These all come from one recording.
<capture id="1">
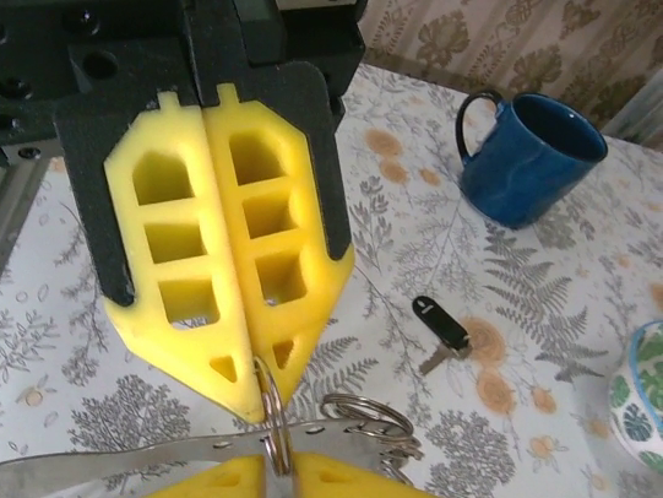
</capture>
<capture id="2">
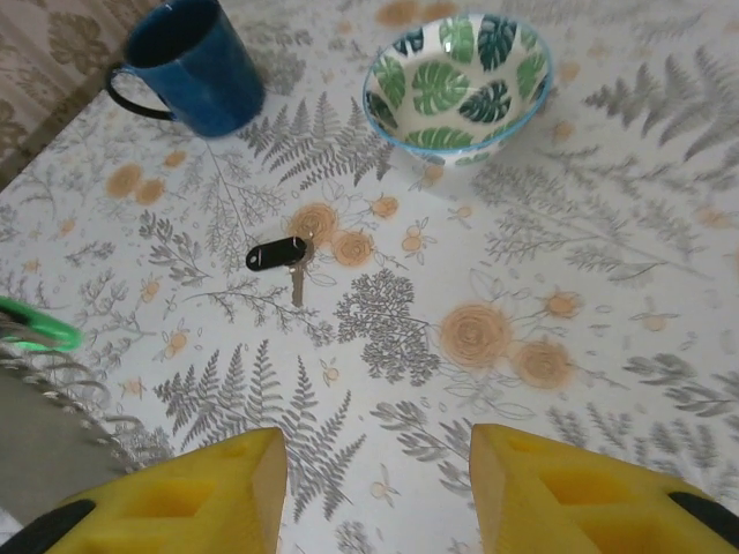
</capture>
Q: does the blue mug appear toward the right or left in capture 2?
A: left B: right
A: A
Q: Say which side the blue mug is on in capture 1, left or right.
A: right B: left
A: A
